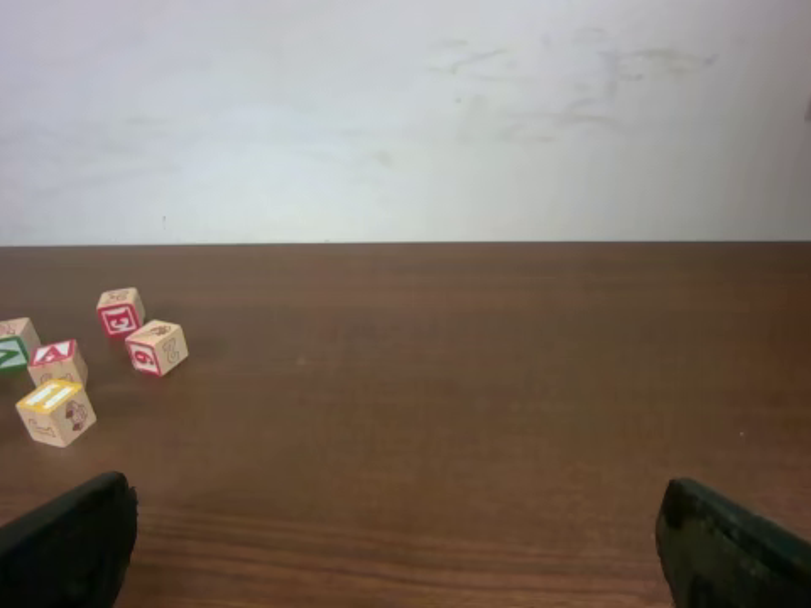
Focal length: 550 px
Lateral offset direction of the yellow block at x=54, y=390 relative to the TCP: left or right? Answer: left
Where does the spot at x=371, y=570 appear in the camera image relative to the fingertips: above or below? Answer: below
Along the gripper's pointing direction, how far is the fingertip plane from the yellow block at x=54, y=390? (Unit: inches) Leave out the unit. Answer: 9.2
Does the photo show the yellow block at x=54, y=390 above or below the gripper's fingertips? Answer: above
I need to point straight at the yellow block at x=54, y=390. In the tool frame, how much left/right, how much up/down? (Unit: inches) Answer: left 9.0 / down 5.3
